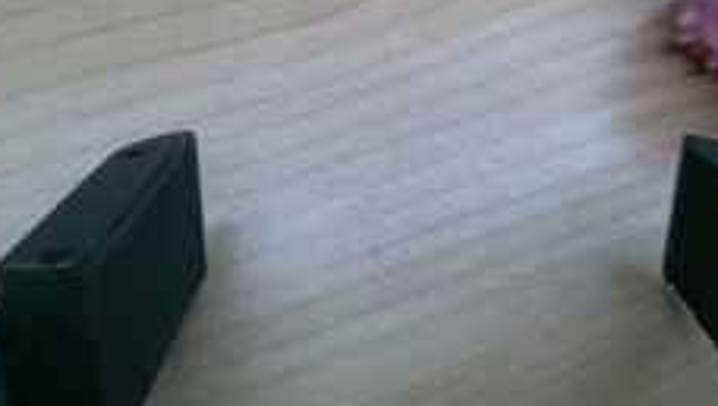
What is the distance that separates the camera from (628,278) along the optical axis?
4.26 inches

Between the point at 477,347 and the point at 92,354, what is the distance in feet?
0.19

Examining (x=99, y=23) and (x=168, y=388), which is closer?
(x=168, y=388)

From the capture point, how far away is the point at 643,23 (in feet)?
0.42

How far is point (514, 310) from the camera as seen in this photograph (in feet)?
0.35

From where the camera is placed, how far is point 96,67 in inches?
4.78

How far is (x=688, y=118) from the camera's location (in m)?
0.12

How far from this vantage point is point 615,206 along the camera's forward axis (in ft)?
0.37

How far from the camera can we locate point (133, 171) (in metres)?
0.08

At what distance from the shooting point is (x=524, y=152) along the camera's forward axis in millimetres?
116

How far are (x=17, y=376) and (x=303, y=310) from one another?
0.05 m

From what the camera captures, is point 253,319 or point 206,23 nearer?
point 253,319

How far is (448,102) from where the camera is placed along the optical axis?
0.392ft

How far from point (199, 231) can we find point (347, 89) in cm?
4.0

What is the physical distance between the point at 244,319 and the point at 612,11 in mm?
88

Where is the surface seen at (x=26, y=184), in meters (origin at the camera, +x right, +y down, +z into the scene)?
(-0.054, -0.003, 0.113)

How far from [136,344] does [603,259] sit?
0.236ft

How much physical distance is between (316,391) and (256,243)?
2.4cm

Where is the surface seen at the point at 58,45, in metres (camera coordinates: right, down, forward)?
(-0.055, -0.029, 0.123)

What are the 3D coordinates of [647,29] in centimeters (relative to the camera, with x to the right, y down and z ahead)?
(5.5, -3.3, 12.6)

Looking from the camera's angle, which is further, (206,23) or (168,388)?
(206,23)
